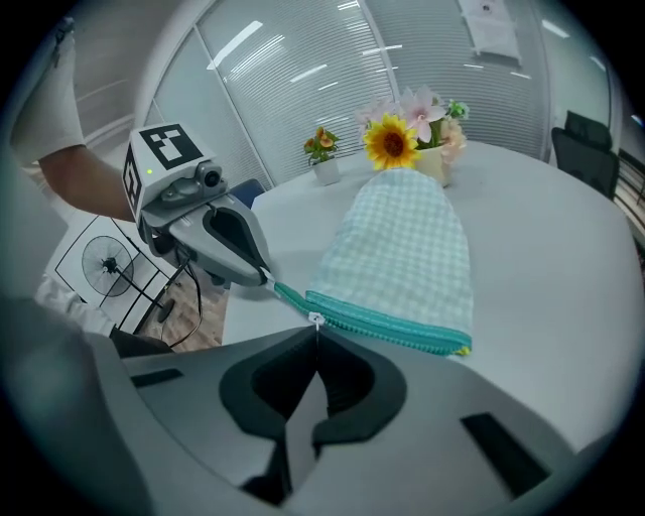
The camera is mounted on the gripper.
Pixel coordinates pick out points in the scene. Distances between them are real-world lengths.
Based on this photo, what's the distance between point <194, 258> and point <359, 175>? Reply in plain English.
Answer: It's about 43.2 cm.
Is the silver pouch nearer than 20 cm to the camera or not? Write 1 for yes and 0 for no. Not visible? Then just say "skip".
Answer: skip
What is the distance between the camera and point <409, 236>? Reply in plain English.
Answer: About 13.5 cm from the camera.
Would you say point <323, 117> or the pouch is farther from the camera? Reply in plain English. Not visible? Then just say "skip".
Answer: Looks like point <323, 117>.
